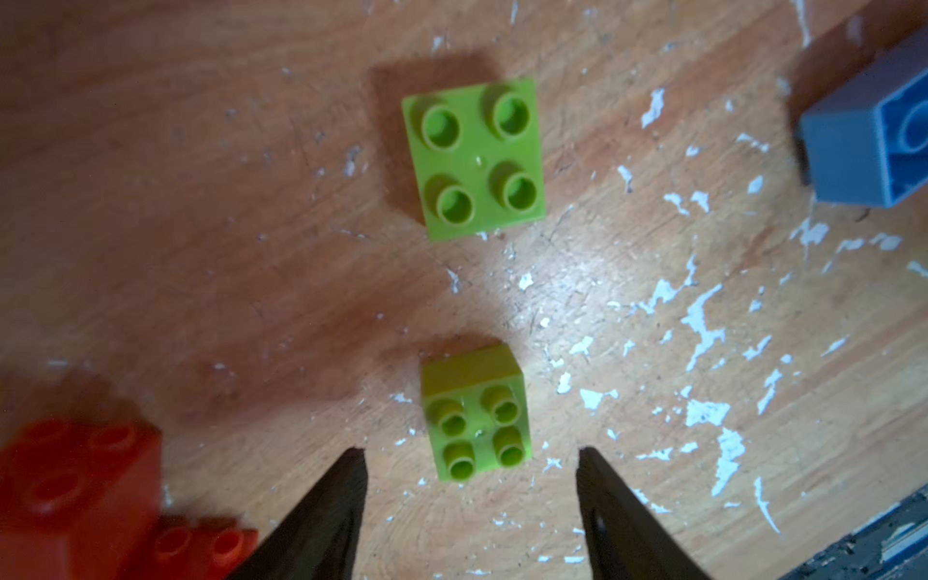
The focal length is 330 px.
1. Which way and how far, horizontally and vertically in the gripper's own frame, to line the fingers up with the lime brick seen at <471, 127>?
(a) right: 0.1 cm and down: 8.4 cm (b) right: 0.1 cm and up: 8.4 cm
b
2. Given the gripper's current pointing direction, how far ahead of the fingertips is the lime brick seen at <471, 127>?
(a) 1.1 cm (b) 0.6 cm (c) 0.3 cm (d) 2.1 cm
d
